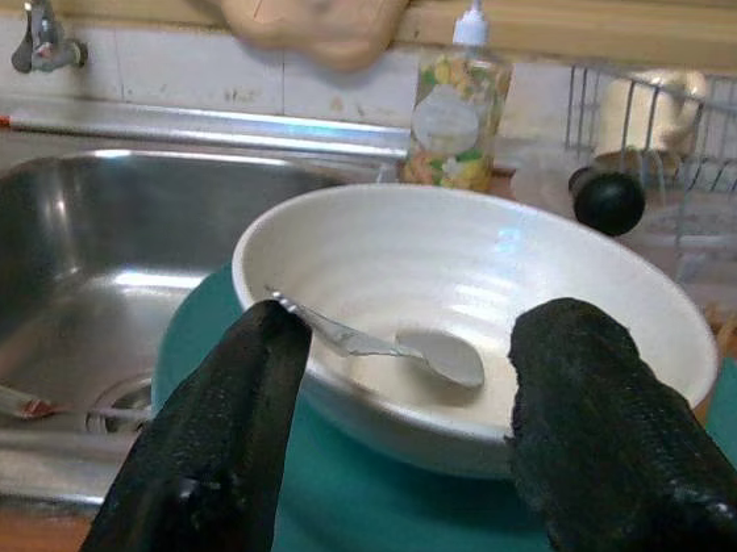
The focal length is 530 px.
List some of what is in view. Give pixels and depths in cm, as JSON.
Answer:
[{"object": "metal spoon", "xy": [436, 354], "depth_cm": 22.6}]

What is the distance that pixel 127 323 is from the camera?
1.742ft

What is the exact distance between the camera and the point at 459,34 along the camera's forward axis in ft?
1.457

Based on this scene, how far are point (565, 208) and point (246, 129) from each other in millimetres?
347

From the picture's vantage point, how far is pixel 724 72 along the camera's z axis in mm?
549

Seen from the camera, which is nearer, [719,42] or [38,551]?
[38,551]

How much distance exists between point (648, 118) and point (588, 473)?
1.495 feet

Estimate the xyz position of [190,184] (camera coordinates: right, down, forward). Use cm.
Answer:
(-18.2, -9.3, 53.9)

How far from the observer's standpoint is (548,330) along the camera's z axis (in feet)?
0.294

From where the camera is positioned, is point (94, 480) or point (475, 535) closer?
point (475, 535)

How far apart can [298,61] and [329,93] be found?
0.048 metres

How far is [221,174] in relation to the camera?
53.2 centimetres

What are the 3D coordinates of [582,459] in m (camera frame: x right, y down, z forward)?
(0.028, 0.024, 0.070)

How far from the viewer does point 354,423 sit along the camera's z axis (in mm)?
148

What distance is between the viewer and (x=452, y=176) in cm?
47.6

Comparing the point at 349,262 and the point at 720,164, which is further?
the point at 720,164

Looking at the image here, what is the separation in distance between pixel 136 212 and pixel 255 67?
20.2 centimetres

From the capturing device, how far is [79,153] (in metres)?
0.523
